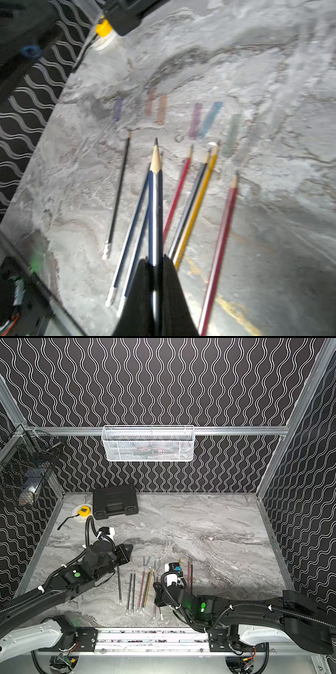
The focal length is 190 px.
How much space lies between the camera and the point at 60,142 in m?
0.45

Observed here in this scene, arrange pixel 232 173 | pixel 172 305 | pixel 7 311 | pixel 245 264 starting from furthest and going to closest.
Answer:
pixel 7 311 → pixel 232 173 → pixel 245 264 → pixel 172 305

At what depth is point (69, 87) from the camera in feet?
1.80

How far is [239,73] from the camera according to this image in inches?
9.50

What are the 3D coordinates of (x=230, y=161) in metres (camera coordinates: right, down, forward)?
(0.067, -0.007, 0.206)

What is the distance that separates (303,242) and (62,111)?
573mm

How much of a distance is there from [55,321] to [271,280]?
285mm

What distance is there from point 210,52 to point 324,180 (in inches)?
8.64

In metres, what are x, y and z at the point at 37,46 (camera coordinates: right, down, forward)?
(-0.088, -0.076, 0.122)

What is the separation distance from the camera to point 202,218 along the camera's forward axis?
20.1 centimetres

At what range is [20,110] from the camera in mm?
546

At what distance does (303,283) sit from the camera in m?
0.14

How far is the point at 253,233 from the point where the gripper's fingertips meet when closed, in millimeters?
110

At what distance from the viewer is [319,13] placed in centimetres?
21.2

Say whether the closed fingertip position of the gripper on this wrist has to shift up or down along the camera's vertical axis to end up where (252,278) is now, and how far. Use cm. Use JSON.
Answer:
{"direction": "down", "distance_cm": 3.7}

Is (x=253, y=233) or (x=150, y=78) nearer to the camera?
(x=253, y=233)

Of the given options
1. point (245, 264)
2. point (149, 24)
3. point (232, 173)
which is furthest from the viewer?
point (149, 24)

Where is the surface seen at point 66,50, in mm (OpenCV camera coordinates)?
(-358, -387, 640)

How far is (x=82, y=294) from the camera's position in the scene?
0.25 meters

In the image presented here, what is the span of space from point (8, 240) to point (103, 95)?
376mm

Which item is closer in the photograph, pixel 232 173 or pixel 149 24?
pixel 232 173

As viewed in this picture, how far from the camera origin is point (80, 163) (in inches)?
14.47

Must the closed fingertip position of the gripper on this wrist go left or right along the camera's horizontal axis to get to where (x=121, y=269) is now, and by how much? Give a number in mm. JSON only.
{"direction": "left", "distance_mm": 54}

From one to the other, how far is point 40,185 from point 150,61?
1.158 ft

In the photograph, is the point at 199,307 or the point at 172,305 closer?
the point at 172,305

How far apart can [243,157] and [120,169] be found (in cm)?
18.4

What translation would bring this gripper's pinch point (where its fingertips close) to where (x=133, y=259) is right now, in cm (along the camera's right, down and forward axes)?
(-3.8, 5.2, 12.6)
